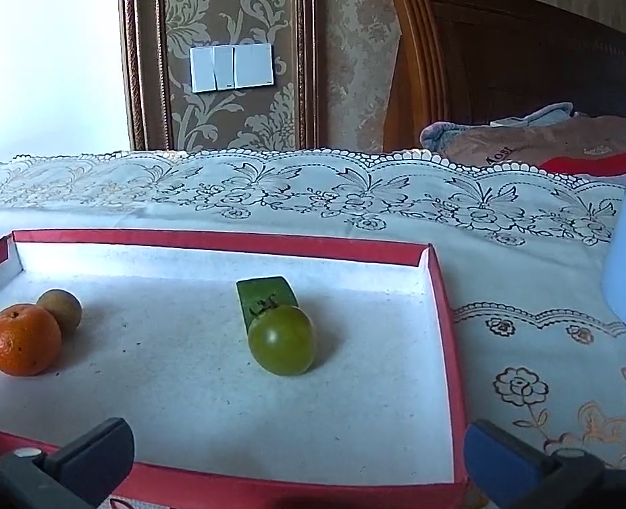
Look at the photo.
What's farther from the viewpoint: the point at 526,240 or the point at 236,389? the point at 526,240
Does the camera see the round orange mandarin at a greater distance than the point at 568,228? Yes or no? no
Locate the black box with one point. black box not visible
